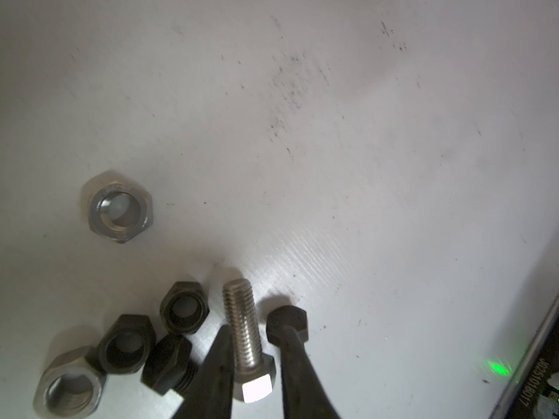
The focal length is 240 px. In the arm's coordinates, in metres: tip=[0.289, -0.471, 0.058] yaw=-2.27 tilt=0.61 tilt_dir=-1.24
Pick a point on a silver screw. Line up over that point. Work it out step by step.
Silver screw: pixel (244, 336)
Spot straight below the gripper: (244, 319)
Gap right in the picture: about 0.000 m
Gap up in the picture: about -0.008 m
Picture right, in the arm's axes = (cos(yaw), sin(yaw)) = (cos(-2.27), sin(-2.27)) = (-0.644, -0.765)
Picture up, in the arm's axes = (-sin(yaw), cos(yaw)) = (0.765, -0.644)
Move = gap right * picture right + gap up * picture up = 0.000 * (-0.644, -0.765) + (-0.008) * (0.765, -0.644) = (-0.006, 0.005) m
New position = tip + move = (0.289, -0.471) + (-0.006, 0.005) = (0.283, -0.466) m
Distance to move = sqrt((-0.006)^2 + 0.005^2) = 0.008 m
Lined up before the move (within 0.02 m)? 0.008 < 0.02, so yes
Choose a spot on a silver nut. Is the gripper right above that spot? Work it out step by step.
Silver nut: pixel (119, 207)
Spot straight below the gripper: (244, 319)
Gap right in the picture: about -0.055 m
Gap up in the picture: about 0.050 m
Picture right, in the arm's axes = (cos(yaw), sin(yaw)) = (cos(-2.27), sin(-2.27)) = (-0.644, -0.765)
Picture up, in the arm's axes = (-sin(yaw), cos(yaw)) = (0.765, -0.644)
Move = gap right * picture right + gap up * picture up = -0.055 * (-0.644, -0.765) + 0.050 * (0.765, -0.644) = (0.074, 0.010) m
New position = tip + move = (0.289, -0.471) + (0.074, 0.010) = (0.363, -0.461) m
Distance to move = sqrt(0.074^2 + 0.010^2) = 0.075 m
Lined up (within 0.02 m)? 0.075 >= 0.02, so no
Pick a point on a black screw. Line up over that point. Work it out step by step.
Black screw: pixel (165, 367)
Spot straight below the gripper: (244, 319)
Gap right in the picture: about -0.035 m
Gap up in the picture: about -0.014 m
Picture right, in the arm's axes = (cos(yaw), sin(yaw)) = (cos(-2.27), sin(-2.27)) = (-0.644, -0.765)
Picture up, in the arm's axes = (-sin(yaw), cos(yaw)) = (0.765, -0.644)
Move = gap right * picture right + gap up * picture up = -0.035 * (-0.644, -0.765) + (-0.014) * (0.765, -0.644) = (0.012, 0.036) m
New position = tip + move = (0.289, -0.471) + (0.012, 0.036) = (0.301, -0.435) m
Distance to move = sqrt(0.012^2 + 0.036^2) = 0.038 m
Lined up before the move (within 0.02 m)? 0.038 >= 0.02, so no
